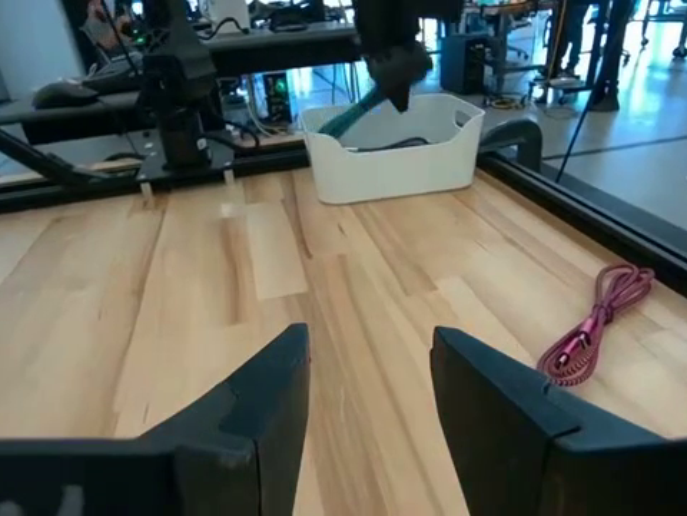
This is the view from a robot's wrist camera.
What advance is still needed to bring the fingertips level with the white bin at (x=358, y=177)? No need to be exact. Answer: Approximately 40 cm.
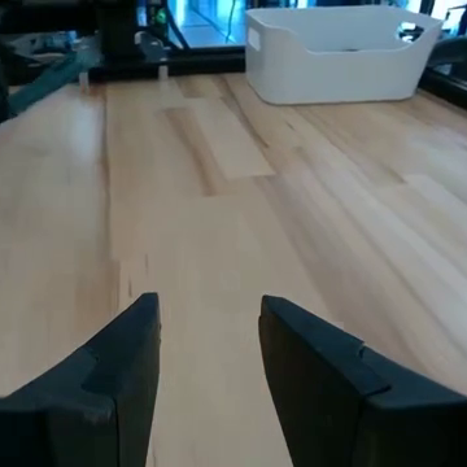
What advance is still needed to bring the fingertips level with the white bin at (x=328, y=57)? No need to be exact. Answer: Approximately 39 cm.
